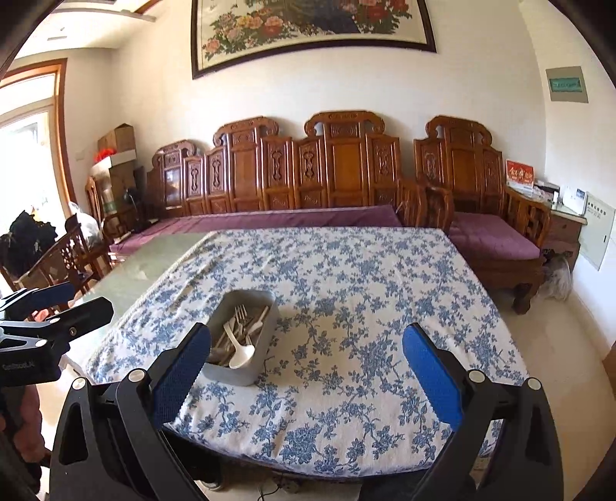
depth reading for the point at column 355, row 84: 1.22 m
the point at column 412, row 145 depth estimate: 1.34 m
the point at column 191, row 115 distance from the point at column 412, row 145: 1.68 m
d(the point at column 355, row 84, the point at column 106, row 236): 2.14 m
